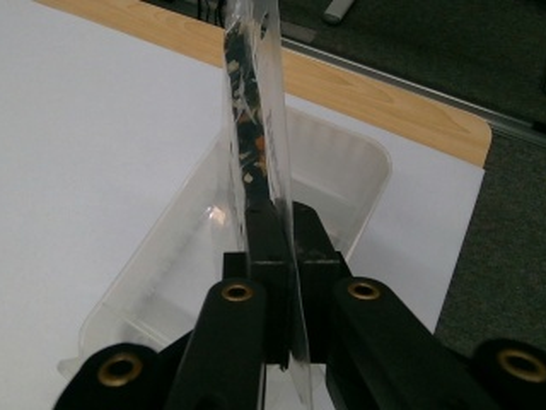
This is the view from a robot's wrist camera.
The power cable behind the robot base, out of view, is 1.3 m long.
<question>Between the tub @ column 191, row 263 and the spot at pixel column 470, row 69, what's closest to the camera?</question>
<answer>The tub @ column 191, row 263.</answer>
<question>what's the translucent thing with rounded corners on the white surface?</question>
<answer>It's a plastic bin.</answer>
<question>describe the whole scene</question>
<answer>Wrist view looking down at a white tabletop with a light wood edge and dark carpet beyond it. Black gripper jaws pinch a clear plastic package edge-on, with a dark, patterned strip visible inside. A translucent plastic bin sits on the table beneath it.</answer>
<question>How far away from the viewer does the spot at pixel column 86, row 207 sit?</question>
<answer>34.8 centimeters.</answer>
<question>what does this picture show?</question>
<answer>A black robot gripper is holding a clear plastic package with dark, speckled contents above a translucent plastic bin on a table.</answer>
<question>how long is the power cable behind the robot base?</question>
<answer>1.3 m</answer>
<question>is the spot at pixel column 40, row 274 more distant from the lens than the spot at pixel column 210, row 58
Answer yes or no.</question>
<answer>No.</answer>
